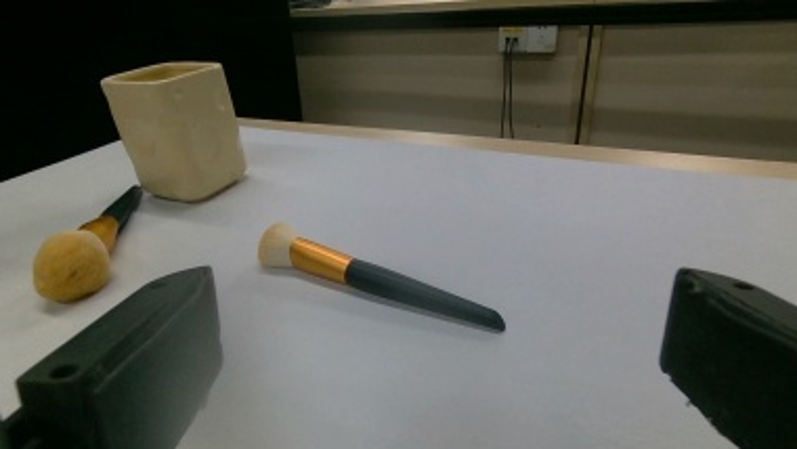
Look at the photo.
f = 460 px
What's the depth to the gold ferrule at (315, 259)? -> Around 29 centimetres
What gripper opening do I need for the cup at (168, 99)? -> Around 10 centimetres
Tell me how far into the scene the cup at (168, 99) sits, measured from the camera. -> Around 36 centimetres
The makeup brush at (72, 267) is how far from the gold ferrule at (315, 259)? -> Around 15 centimetres
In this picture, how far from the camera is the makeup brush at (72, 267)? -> Around 29 centimetres
